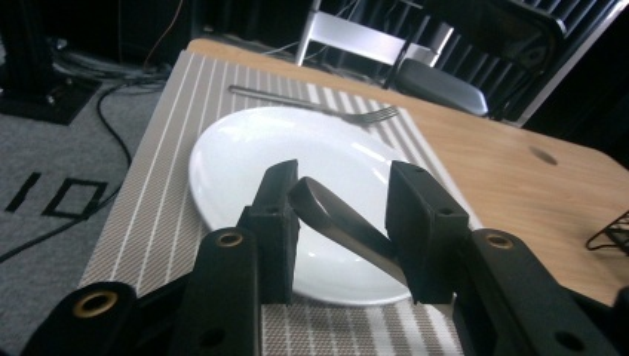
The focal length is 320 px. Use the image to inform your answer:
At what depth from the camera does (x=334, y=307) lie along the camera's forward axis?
0.190m

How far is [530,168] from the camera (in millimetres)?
458

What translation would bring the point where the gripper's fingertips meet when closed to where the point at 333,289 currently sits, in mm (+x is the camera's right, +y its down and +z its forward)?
(1, 55, 66)

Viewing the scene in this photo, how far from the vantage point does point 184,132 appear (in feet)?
0.869

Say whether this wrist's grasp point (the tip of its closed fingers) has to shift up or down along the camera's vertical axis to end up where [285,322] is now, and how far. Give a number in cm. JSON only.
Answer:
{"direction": "down", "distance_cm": 7.0}

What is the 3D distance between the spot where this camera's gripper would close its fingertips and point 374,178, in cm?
18.8

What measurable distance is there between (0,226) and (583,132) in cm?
199.3

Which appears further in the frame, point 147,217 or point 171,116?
point 171,116

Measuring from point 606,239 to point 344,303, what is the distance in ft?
1.229

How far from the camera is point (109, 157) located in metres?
1.005

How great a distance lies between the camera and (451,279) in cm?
8.0

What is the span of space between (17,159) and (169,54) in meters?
0.685

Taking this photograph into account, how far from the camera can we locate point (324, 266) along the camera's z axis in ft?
0.666

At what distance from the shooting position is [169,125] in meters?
0.266

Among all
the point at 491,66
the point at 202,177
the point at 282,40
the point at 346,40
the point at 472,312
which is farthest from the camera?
the point at 491,66

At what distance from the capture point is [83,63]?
1304 millimetres

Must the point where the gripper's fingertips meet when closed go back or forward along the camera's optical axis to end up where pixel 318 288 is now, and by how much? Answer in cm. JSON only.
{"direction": "forward", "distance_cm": 6.2}

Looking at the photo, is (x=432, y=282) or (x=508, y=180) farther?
(x=508, y=180)

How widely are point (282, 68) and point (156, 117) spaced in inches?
8.13

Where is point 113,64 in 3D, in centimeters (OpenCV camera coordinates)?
(-85.0, -48.2, 135.1)

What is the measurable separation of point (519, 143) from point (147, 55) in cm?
138.3

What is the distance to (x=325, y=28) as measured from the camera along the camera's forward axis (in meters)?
1.717

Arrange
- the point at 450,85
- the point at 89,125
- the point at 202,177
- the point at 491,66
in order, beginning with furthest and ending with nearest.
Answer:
the point at 491,66
the point at 450,85
the point at 89,125
the point at 202,177

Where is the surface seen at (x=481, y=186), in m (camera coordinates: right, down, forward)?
(0.191, 0.009, 0.368)

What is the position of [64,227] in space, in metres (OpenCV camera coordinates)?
(-0.623, 0.123, 0.795)

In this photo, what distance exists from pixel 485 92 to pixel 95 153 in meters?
2.417

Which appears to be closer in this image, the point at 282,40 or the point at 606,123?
the point at 606,123
